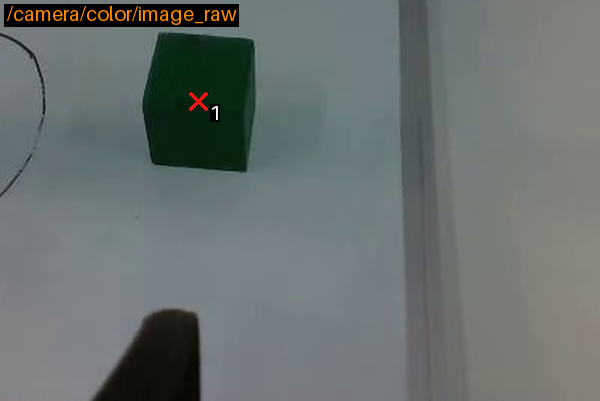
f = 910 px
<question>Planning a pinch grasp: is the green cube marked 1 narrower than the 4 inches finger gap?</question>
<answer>Yep.</answer>
